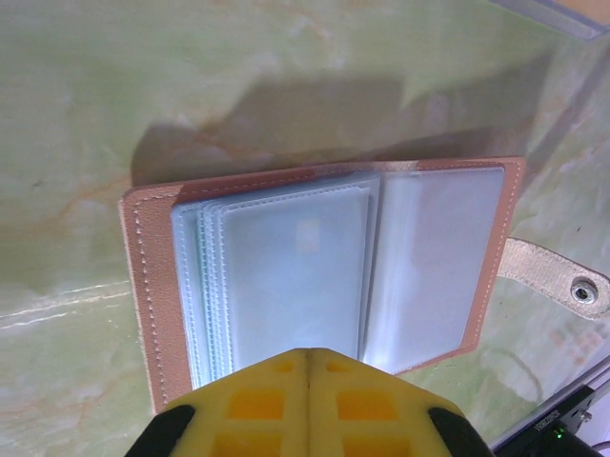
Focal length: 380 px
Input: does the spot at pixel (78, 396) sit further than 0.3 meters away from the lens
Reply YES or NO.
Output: NO
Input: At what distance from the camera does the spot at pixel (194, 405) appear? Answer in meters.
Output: 0.065 meters
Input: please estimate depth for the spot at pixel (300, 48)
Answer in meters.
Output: 0.109 meters
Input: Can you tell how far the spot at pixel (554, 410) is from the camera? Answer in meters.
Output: 0.387 meters
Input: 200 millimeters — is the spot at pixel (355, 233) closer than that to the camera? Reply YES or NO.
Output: YES
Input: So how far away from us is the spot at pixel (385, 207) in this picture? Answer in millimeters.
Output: 135 millimeters
